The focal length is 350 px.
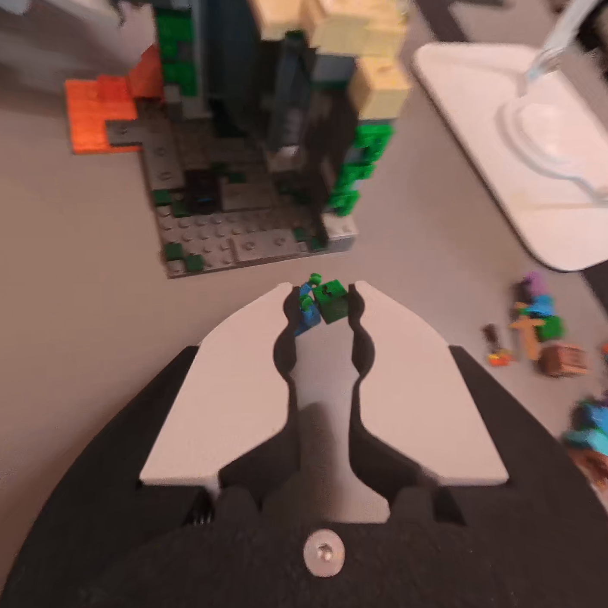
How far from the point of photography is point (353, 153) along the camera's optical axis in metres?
0.151

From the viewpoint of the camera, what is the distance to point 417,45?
11.81 inches

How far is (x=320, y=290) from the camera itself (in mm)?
140

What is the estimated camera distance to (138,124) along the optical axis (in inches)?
7.73

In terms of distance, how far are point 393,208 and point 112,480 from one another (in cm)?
20.4

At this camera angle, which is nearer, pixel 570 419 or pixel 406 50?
pixel 570 419

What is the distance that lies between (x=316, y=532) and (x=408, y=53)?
0.356 metres

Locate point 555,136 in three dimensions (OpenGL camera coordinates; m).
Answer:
(0.207, 0.138, -0.273)

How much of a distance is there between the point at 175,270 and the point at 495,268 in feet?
0.632

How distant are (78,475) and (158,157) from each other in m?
0.170

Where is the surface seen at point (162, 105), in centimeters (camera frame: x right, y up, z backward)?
(-8.0, 11.5, -20.8)

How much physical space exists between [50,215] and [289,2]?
0.461 feet

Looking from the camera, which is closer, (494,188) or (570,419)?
(570,419)

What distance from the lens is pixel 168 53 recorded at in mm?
168

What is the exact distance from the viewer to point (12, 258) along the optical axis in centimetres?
16.1

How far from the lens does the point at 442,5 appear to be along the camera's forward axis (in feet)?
1.105

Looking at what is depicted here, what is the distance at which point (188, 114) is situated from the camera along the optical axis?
203 mm

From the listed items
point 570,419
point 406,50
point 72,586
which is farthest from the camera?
point 406,50

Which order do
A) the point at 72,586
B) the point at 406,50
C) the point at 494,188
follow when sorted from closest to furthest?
the point at 72,586 < the point at 494,188 < the point at 406,50

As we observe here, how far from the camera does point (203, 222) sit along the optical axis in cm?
18.3

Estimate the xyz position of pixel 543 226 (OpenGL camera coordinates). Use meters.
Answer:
(0.173, 0.056, -0.239)

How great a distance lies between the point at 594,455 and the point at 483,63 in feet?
1.065
